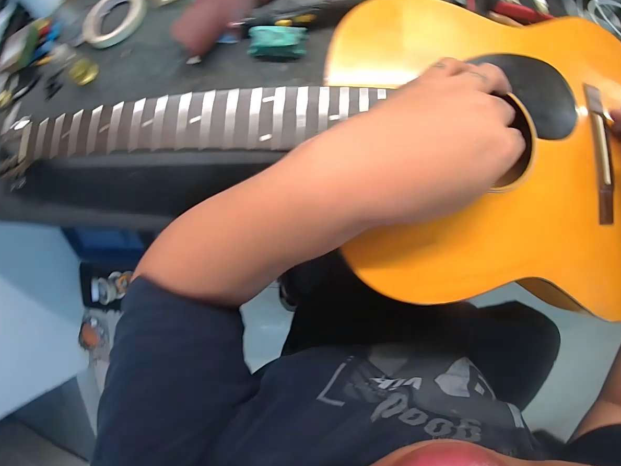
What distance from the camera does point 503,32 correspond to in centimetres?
22.6

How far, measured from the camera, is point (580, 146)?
8.77 inches

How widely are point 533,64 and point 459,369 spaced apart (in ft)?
1.28

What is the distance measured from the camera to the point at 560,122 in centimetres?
29.3

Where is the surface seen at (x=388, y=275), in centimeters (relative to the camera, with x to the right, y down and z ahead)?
(5.8, 3.2, 23.5)

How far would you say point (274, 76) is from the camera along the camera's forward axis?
0.33m

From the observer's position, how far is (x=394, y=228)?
0.765ft

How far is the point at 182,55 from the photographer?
1.061 ft

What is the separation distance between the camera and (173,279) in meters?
0.25

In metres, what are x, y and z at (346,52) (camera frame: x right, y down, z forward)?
(0.027, -0.150, 0.234)

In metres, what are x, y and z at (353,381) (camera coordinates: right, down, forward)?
(0.038, 0.140, 0.277)

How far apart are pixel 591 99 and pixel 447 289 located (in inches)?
10.31

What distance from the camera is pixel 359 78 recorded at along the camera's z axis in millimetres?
234

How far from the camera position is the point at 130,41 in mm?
328
